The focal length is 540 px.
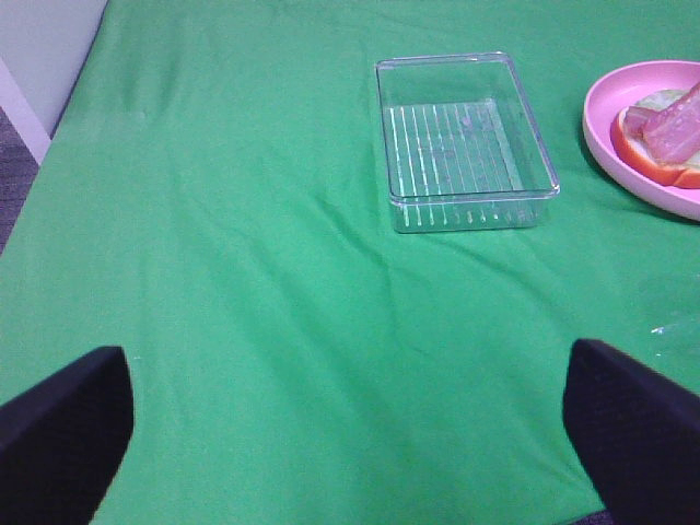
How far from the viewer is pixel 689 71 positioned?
1.793 ft

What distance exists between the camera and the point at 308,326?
40.1 centimetres

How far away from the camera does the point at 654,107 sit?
20.08 inches

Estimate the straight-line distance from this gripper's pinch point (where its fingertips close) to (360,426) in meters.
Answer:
0.250

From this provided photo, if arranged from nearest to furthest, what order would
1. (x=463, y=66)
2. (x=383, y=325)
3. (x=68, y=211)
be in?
(x=383, y=325) < (x=68, y=211) < (x=463, y=66)

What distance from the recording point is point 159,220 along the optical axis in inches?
18.59

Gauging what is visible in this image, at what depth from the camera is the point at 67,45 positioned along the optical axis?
59.1cm

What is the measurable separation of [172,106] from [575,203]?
0.411 metres

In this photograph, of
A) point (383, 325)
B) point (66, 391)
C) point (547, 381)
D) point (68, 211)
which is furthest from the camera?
point (68, 211)

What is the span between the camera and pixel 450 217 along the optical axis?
445mm

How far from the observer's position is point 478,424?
35.2 cm

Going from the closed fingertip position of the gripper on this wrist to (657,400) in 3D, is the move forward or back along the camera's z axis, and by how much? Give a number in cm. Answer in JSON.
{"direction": "back", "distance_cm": 3.0}

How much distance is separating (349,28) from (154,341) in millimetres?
446

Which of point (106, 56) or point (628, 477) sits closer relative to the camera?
point (628, 477)

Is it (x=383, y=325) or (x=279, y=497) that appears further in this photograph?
(x=383, y=325)

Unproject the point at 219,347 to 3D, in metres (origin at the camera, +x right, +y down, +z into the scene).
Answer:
(-0.093, 0.079, 0.392)

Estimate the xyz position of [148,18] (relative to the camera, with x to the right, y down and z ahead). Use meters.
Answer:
(-0.252, -0.278, 0.687)

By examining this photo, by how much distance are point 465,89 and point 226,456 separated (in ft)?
1.363

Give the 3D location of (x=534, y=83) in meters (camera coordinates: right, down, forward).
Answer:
(0.199, -0.166, 0.582)

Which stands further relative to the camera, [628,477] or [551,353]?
[551,353]

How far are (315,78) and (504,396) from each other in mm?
394

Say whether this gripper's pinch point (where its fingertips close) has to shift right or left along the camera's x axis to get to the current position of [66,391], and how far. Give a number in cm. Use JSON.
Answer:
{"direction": "left", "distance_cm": 4.9}

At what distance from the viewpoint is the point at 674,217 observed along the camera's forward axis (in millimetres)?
460

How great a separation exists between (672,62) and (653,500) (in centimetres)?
57.5

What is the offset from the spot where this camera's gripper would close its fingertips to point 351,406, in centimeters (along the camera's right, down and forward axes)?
(0.3, 8.1, 24.1)

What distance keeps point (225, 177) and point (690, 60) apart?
0.519 meters

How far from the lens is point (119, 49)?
0.642 m
